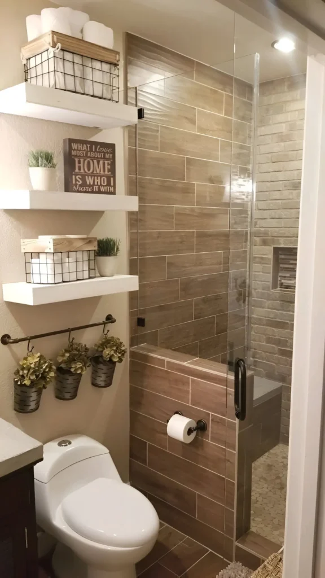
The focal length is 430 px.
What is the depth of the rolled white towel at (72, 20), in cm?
177.8
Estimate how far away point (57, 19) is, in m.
1.680
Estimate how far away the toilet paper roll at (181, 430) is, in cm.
210.9
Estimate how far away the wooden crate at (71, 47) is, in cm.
174.8
